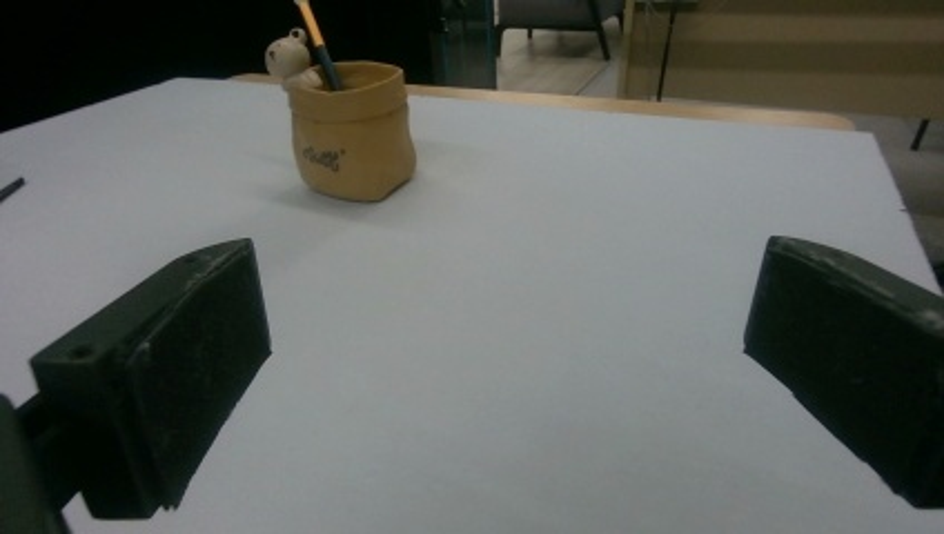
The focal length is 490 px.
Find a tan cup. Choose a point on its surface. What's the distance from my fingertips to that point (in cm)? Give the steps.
Where the fingertips would meet: pixel (509, 295), depth: about 11.2 cm
Tan cup: pixel (352, 141), depth: about 30.7 cm
Ahead = object depth - fingertip depth = 30.7 - 11.2 = 19.5 cm
Right of the fingertips: about -8.4 cm
Down from the fingertips: about -8.6 cm
Straight-line distance = sqrt(ahead^2 + right^2 + down^2) = sqrt(19.5^2 + (-8.4)^2 + (-8.6)^2) = 22.9 cm
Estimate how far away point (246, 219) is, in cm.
33.1
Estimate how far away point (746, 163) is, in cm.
33.9
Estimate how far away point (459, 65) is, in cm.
184.0
